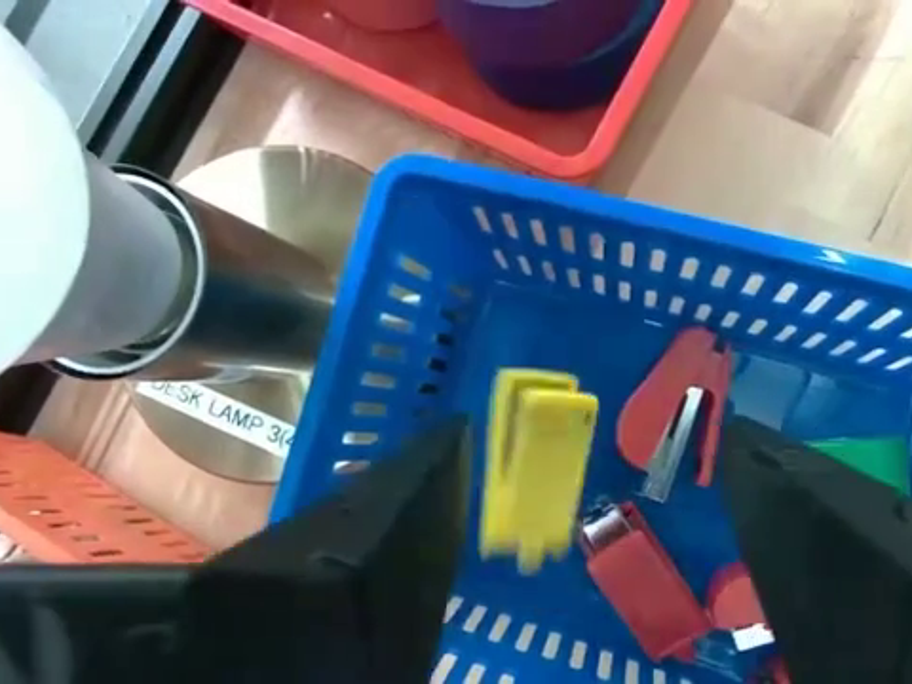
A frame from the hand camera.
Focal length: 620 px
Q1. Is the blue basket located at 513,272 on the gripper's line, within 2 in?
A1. Yes

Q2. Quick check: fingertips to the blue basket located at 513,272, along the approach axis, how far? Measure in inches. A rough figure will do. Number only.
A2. 3

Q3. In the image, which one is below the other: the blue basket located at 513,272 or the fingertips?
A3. The fingertips

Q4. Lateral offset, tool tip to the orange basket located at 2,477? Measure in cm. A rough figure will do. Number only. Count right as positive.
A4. -15

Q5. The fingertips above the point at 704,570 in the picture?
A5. Yes

